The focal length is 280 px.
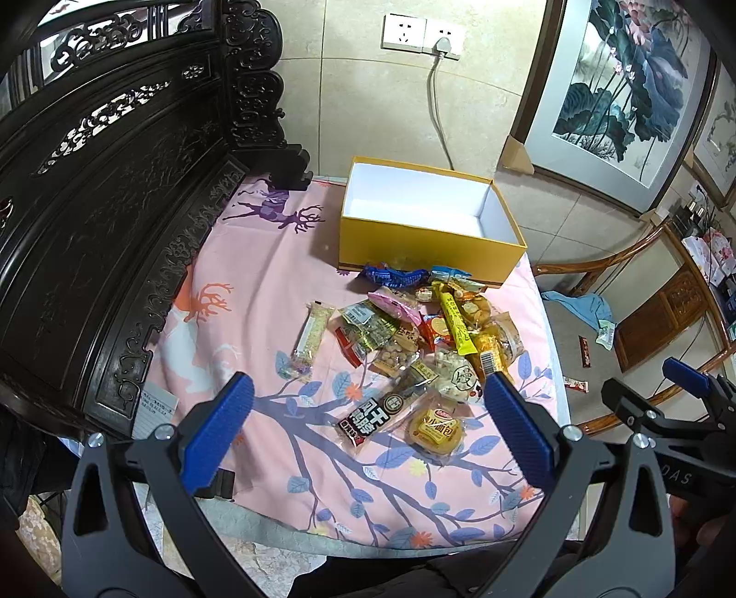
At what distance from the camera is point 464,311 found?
1.417 ft

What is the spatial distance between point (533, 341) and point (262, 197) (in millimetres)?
678

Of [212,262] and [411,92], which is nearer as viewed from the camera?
[212,262]

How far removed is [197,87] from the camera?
1.179ft

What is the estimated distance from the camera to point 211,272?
0.469 metres

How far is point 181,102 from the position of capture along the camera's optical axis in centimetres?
33.4

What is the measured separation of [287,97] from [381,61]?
0.236 meters

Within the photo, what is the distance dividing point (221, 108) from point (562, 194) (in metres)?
0.955

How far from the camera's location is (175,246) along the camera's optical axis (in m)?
0.402

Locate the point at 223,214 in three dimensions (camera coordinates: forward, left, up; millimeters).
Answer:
(587, 338, 184)

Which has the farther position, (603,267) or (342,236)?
(603,267)

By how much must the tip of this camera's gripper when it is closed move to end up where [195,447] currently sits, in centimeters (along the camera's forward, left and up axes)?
(-6.8, 5.1, -1.1)

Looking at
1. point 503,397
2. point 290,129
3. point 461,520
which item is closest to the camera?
point 503,397

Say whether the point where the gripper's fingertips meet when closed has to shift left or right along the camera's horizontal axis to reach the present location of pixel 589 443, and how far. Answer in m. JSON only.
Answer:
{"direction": "right", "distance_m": 0.067}

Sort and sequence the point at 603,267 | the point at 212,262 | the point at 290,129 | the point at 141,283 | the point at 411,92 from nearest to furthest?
the point at 141,283 < the point at 212,262 < the point at 411,92 < the point at 290,129 < the point at 603,267

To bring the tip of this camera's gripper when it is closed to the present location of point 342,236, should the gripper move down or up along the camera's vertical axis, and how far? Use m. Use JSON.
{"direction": "up", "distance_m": 0.127}

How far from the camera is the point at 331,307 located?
44.9 centimetres

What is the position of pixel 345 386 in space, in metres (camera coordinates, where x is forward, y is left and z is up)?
(0.390, 0.031, -0.133)

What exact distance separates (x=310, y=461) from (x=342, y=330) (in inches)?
7.92

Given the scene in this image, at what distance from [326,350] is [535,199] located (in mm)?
747

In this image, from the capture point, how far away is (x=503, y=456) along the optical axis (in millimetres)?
336

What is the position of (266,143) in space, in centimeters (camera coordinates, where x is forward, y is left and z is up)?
(56.2, 23.6, 34.8)

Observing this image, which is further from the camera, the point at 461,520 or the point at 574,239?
the point at 574,239

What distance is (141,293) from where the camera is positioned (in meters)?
0.327

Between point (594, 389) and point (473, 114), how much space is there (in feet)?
2.906

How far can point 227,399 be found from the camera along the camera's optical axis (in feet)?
0.292

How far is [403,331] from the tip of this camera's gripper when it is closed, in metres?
0.285
